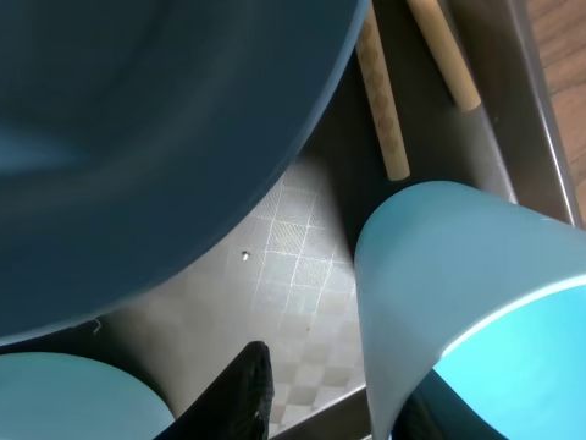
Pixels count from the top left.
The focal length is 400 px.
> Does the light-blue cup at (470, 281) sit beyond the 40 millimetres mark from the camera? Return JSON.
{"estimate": true}
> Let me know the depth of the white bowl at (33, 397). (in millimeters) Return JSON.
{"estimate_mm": 123}
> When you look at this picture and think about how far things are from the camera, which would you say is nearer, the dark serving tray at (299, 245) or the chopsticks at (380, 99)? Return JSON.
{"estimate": "chopsticks"}
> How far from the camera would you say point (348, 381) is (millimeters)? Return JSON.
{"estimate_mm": 177}
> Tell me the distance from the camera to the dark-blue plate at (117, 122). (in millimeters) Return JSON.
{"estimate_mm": 119}
